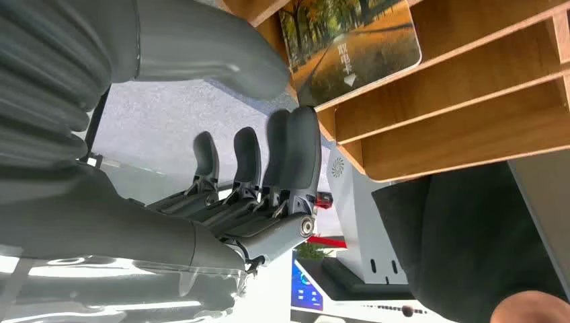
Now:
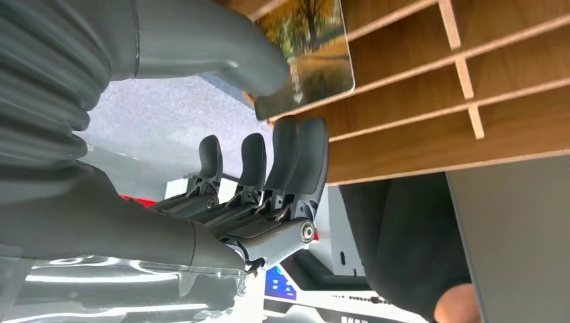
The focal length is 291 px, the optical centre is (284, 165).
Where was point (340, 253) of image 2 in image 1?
[370, 260]
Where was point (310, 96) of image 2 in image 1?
[365, 77]
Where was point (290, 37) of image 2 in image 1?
[336, 13]
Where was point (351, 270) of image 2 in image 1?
[382, 278]
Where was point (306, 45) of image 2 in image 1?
[357, 19]
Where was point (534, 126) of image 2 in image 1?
out of view
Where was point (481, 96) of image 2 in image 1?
out of view
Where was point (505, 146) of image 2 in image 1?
out of view
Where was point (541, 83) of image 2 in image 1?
out of view
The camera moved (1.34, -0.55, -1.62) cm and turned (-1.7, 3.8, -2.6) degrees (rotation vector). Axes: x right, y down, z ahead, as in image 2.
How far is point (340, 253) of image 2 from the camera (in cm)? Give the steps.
In image 1: (370, 260)
Lens distortion: small
Without the rotation = (370, 260) rotated by (1.7, -3.8, 2.6) degrees = (345, 252)
Parallax in x = 345 - 340 = 5 px, too small to triangulate
Depth by eye ~ 102.3 cm
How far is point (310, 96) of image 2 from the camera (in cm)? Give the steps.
In image 1: (365, 77)
Lens distortion: small
Without the rotation = (365, 77) rotated by (1.7, -3.8, 2.6) degrees = (349, 72)
Parallax in x = 349 - 310 = 39 px
Pixels from centre = 349 - 284 = 65 px
Depth = (focal length * move right - pixels from centre * move ahead) / parallax = (291 * 1.34 - 65 * (-1.62)) / 39 = (389.94 - (-105.3)) / 39 = 495.24 / 39 = 12.7 cm
